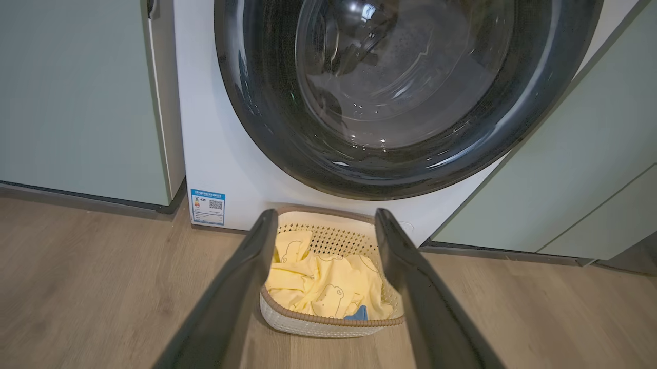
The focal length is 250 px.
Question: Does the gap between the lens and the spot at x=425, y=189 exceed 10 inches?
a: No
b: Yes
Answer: b: Yes

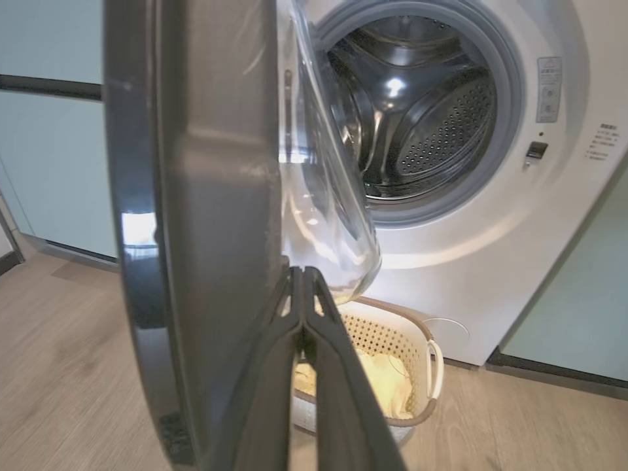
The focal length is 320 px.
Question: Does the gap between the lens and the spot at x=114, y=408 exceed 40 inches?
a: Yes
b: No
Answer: b: No

